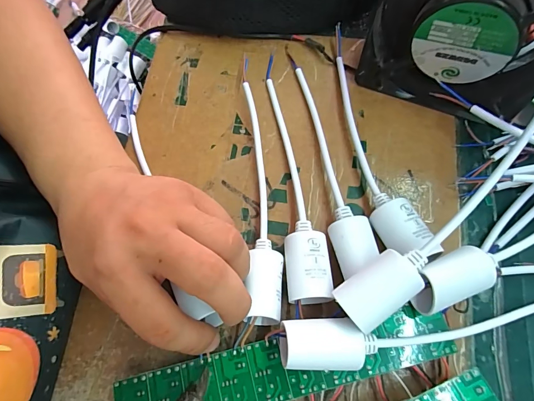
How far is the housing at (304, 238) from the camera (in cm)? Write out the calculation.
Edge pixels: (272, 54), (298, 303)
True size: about 18.3 cm
Apparent size = sqrt((298 - 272)^2 + (303 - 54)^2) = 250 px
Focal length: about 340 px
Depth = focal length * true size / apparent size = 340 * 18.3 / 250 = 24.9 cm
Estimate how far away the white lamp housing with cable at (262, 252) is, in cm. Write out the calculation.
Edge pixels: (247, 58), (238, 346)
True size: about 21.0 cm
Apparent size = sqrt((247 - 238)^2 + (346 - 58)^2) = 288 px
Depth = focal length * true size / apparent size = 340 * 21.0 / 288 = 24.8 cm
